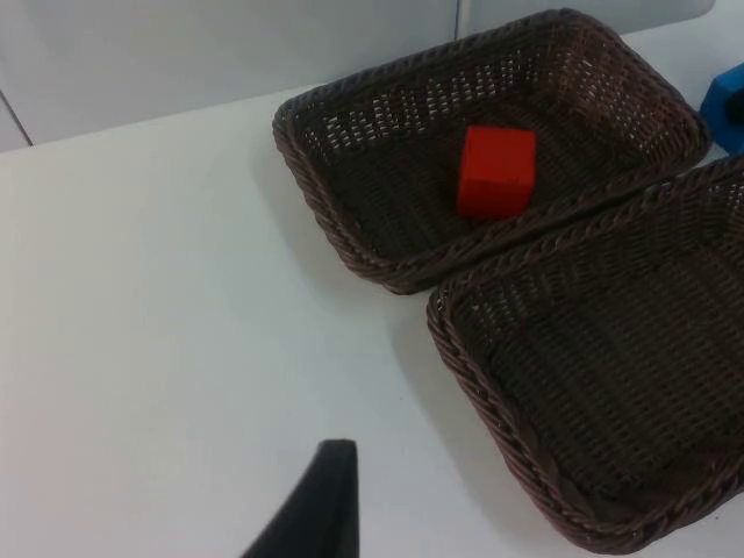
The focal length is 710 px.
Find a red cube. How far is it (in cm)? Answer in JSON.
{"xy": [499, 171], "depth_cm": 51.0}
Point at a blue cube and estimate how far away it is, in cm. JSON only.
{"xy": [727, 107], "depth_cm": 57.8}
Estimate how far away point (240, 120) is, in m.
0.645
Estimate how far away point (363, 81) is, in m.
0.562
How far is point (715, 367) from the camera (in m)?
0.478
